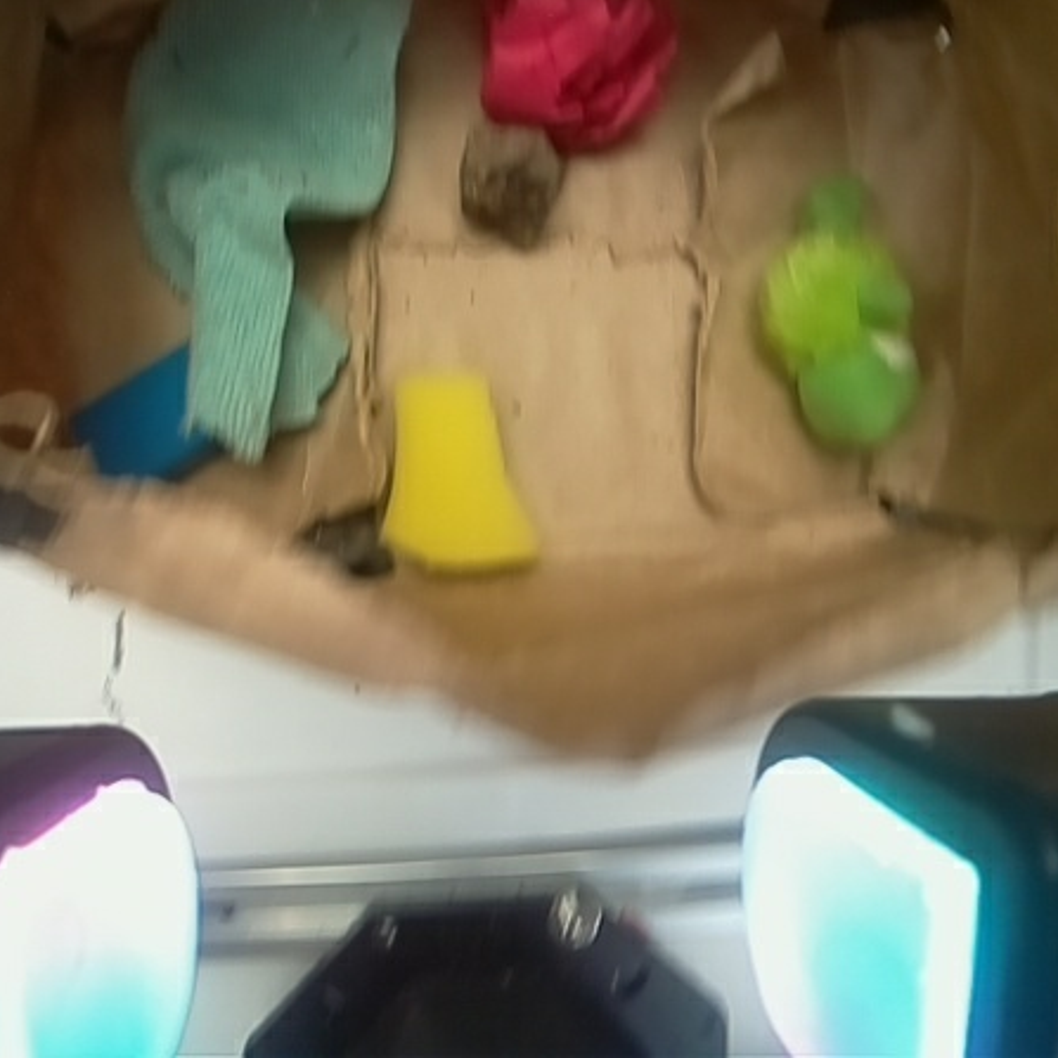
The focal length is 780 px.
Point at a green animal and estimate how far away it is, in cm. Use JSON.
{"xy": [841, 344], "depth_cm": 22.7}
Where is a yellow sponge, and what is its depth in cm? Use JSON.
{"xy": [453, 479], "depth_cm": 23.4}
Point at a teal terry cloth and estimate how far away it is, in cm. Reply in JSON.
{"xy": [256, 162], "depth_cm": 23.5}
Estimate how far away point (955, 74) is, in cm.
21.8
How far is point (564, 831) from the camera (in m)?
0.242
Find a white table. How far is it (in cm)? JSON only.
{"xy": [431, 737], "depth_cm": 24.2}
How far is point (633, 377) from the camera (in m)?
0.256
